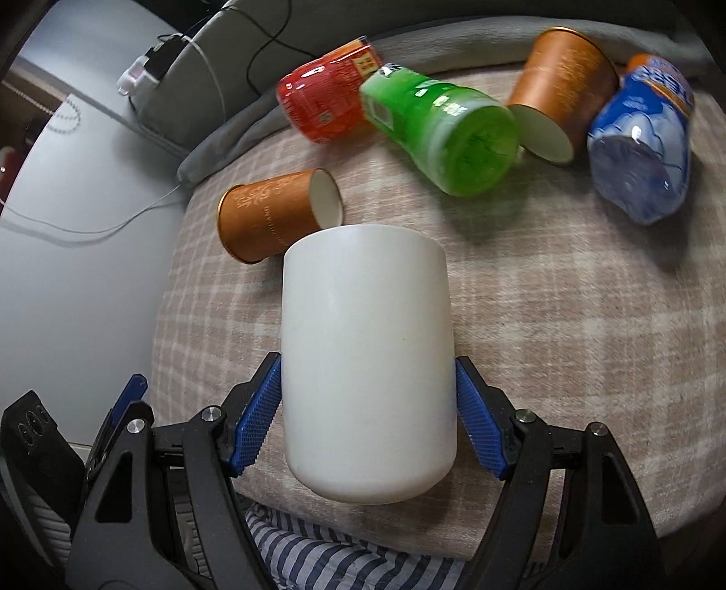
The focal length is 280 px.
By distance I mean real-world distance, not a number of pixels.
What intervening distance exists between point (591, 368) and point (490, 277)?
76 mm

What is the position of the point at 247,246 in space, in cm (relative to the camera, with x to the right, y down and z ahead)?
(-8.9, -3.1, 19.7)

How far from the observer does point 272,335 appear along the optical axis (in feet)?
0.701

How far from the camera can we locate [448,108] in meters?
0.115

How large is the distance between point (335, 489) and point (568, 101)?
7.96 inches

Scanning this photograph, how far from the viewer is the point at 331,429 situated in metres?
0.074

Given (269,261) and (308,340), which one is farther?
(269,261)

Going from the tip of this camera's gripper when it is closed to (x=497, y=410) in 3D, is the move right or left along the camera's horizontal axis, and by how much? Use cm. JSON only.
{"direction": "right", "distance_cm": 3.9}

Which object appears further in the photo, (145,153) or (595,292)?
(145,153)

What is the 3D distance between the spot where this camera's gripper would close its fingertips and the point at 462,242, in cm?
9.0

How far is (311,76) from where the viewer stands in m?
0.180

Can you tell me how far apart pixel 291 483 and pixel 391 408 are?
153mm

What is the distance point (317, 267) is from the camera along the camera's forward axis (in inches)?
3.55

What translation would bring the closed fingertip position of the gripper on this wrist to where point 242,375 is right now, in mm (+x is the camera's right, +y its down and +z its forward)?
(-107, 40, 89)

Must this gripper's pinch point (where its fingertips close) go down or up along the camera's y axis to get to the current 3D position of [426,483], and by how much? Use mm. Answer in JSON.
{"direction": "down", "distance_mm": 27}

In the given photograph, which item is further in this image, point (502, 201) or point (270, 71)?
point (270, 71)

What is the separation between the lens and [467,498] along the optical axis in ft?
0.360

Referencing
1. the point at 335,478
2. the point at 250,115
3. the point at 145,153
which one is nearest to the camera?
the point at 335,478

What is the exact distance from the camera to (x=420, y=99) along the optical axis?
0.132 meters

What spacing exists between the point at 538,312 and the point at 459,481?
3.87 inches

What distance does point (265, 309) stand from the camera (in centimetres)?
22.7

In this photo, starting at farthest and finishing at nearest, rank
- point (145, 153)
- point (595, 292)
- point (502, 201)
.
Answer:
1. point (145, 153)
2. point (502, 201)
3. point (595, 292)

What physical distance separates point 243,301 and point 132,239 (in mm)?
365

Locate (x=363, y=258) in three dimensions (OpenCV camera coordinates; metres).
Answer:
(0.000, -0.009, 0.087)

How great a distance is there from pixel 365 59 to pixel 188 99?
0.329m

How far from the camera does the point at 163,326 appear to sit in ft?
1.124

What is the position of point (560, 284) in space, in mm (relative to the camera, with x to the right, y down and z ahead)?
(103, -1, 121)
